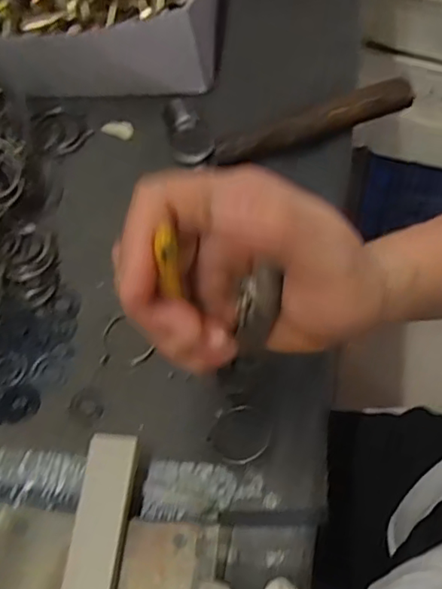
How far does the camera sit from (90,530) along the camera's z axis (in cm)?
28.3

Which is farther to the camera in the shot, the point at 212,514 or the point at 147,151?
the point at 147,151

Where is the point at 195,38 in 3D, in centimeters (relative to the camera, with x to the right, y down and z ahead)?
(-1.5, -16.4, 42.2)

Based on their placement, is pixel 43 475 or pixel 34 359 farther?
pixel 34 359

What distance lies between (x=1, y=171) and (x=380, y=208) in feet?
2.706

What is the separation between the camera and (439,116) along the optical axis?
0.890 metres

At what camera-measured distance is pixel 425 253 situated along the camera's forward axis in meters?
0.266

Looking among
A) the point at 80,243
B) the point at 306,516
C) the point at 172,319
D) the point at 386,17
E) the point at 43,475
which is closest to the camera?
the point at 172,319

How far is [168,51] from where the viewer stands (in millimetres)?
421

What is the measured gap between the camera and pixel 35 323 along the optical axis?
37.3 cm

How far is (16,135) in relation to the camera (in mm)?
418

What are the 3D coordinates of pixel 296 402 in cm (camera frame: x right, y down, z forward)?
(4.4, 6.3, 32.8)

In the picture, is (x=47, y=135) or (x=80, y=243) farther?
(x=47, y=135)

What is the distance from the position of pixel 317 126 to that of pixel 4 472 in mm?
293

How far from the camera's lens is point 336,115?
0.406m

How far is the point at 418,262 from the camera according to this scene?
0.264 meters

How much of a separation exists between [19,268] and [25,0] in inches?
8.43

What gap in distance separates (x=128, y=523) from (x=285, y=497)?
0.272ft

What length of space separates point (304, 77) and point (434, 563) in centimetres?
41.3

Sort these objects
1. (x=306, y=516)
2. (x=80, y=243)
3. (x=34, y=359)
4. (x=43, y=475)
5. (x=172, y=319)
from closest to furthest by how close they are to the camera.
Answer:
1. (x=172, y=319)
2. (x=306, y=516)
3. (x=43, y=475)
4. (x=34, y=359)
5. (x=80, y=243)

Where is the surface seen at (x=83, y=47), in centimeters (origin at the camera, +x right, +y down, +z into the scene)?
(-8.5, -15.2, 41.1)

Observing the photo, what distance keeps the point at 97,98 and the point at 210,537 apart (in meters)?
0.318

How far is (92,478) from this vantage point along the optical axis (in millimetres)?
296
